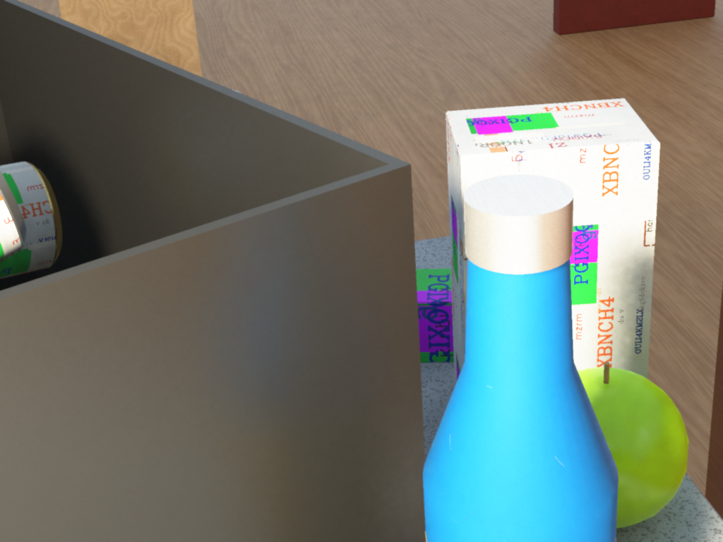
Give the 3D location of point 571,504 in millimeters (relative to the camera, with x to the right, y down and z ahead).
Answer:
(61, 67, 337)

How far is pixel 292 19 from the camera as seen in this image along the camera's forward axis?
13.308 ft

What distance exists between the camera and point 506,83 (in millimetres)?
3250

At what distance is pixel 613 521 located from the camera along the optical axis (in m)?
0.35

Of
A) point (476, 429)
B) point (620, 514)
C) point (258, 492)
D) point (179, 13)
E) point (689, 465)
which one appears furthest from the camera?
point (179, 13)

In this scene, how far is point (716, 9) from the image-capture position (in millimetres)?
3818

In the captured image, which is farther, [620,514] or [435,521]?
[620,514]

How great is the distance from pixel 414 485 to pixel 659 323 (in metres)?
1.64

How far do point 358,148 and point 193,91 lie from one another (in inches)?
4.52

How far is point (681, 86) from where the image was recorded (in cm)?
313.1

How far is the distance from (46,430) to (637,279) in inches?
12.62

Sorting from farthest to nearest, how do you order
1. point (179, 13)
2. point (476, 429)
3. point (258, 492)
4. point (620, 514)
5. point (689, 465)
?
1. point (179, 13)
2. point (689, 465)
3. point (620, 514)
4. point (258, 492)
5. point (476, 429)

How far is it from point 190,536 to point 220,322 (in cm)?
7.3

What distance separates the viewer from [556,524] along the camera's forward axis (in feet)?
1.10

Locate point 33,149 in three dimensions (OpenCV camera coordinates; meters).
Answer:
(-0.189, -0.070, 0.674)

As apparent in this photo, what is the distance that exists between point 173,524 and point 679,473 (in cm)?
25.5

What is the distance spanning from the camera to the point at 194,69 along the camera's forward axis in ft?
6.82

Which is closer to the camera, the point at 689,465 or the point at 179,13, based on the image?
the point at 689,465

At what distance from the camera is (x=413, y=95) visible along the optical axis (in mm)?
3206

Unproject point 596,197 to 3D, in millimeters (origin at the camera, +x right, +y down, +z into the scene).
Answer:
(108, -34, 538)

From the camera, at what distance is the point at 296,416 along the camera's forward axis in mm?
383

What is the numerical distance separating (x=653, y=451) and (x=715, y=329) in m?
1.53
